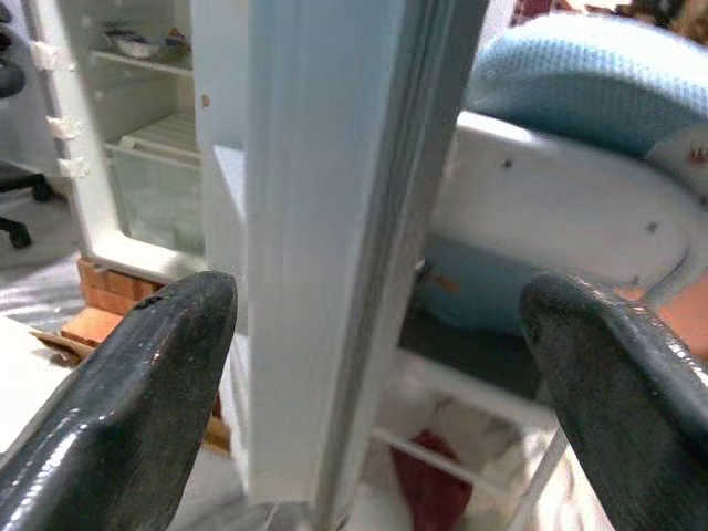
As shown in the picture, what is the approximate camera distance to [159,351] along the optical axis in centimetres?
6.5

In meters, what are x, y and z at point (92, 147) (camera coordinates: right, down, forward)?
(-0.522, -0.225, 0.894)

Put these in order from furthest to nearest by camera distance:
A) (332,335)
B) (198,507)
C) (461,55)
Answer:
(198,507) → (332,335) → (461,55)

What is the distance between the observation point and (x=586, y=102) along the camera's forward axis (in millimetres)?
391

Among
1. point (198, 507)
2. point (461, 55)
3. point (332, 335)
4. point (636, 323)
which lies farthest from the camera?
point (198, 507)

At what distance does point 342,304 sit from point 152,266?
71.8cm

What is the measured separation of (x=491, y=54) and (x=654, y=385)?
0.434 meters

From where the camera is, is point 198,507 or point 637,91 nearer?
point 637,91

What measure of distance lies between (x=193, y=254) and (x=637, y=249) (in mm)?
845

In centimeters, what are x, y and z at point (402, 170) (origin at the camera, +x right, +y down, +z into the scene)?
(3.4, -6.2, 31.2)

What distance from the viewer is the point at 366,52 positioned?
27.3cm

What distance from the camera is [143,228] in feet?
3.295

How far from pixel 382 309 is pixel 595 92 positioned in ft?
0.858

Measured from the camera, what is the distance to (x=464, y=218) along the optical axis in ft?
1.699

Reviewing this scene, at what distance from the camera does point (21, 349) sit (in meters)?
1.042

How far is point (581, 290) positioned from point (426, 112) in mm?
231

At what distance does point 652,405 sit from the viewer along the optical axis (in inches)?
2.38

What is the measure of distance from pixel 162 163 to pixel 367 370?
686 mm

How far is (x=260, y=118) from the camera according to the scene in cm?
30.1

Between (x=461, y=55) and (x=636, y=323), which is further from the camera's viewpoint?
(x=461, y=55)

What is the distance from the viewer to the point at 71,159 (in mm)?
861

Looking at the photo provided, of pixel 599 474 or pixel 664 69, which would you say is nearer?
pixel 599 474

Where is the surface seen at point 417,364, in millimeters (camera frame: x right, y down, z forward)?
(94, 152, 651)
